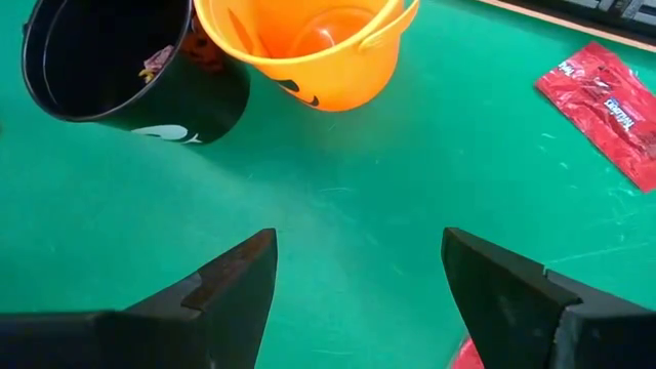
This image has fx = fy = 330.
- which of the spot at (197, 55) and the orange bucket near (309, 42) does the camera see from farther away
= orange bucket near (309, 42)
- In terms of depth, which comes first from the camera: the spot at (462, 325) or the spot at (21, 141)?
= spot at (462, 325)
- How far is the spot at (194, 108) from where the picture was taken? (Unit: metres)
= 0.263
